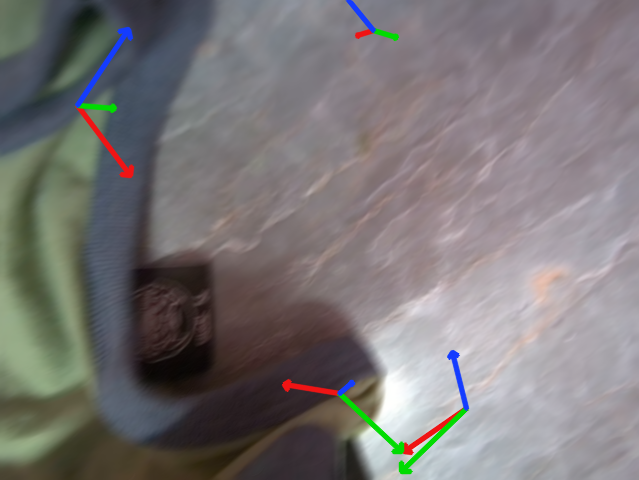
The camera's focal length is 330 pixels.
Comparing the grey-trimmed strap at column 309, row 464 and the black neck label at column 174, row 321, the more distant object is the black neck label.
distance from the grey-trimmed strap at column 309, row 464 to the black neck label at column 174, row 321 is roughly three inches
